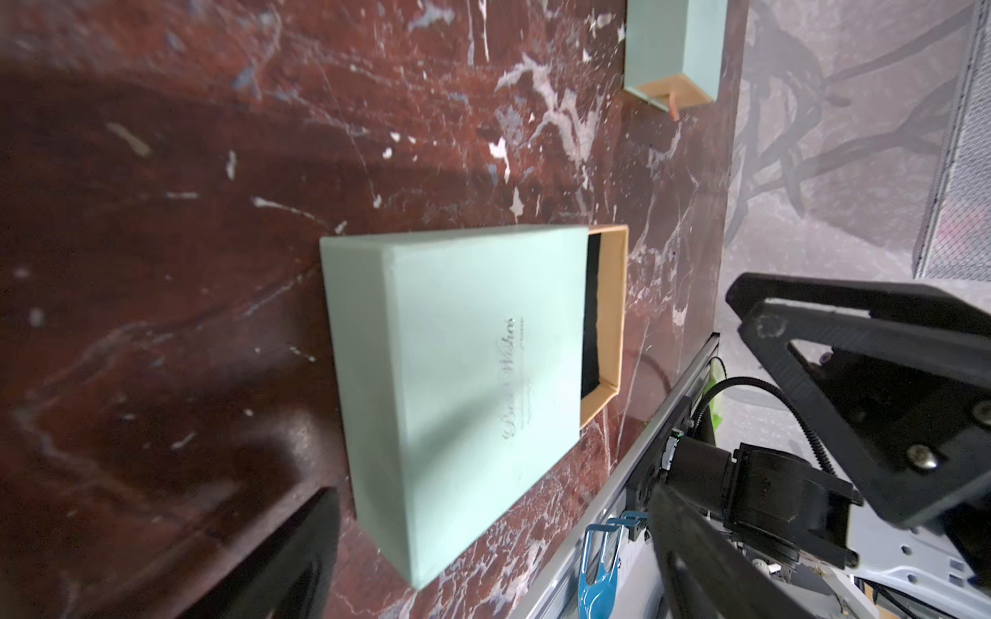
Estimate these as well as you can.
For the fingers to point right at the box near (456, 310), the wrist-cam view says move up.
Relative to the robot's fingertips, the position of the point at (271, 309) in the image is higher.
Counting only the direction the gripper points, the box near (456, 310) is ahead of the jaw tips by 1.9 cm.
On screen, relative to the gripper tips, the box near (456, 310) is higher.
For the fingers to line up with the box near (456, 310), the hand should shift 1.0 cm left.
